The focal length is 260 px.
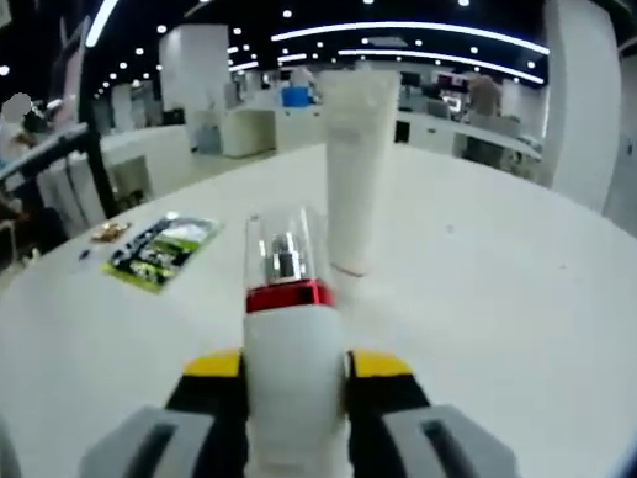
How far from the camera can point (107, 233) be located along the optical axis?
31.5 cm

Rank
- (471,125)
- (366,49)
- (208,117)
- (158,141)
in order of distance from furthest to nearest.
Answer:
1. (366,49)
2. (208,117)
3. (471,125)
4. (158,141)

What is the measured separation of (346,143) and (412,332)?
15.8 centimetres

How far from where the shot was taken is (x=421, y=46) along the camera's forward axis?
421.3 centimetres

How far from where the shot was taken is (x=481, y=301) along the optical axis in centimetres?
22.4

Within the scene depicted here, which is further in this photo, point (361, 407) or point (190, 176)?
point (190, 176)

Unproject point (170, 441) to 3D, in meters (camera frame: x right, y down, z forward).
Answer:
(-0.036, 0.053, 0.042)

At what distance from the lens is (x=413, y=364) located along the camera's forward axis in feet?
0.564

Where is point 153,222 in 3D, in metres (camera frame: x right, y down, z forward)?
(-0.265, -0.027, 0.354)

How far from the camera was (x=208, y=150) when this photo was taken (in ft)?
12.560

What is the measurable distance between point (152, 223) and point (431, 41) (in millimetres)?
6228

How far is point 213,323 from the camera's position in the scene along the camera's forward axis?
0.659 feet

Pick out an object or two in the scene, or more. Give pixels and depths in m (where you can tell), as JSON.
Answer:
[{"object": "white tube", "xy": [359, 171], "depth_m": 0.167}, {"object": "white table", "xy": [518, 301]}, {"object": "pump bottle", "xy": [288, 351], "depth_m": 0.087}, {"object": "small gold packet", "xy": [109, 233], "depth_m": 0.315}]

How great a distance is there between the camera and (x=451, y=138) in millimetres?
1775

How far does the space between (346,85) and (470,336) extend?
0.223m

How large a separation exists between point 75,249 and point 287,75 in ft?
18.357

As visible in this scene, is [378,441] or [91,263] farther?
[91,263]

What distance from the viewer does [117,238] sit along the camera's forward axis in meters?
0.309
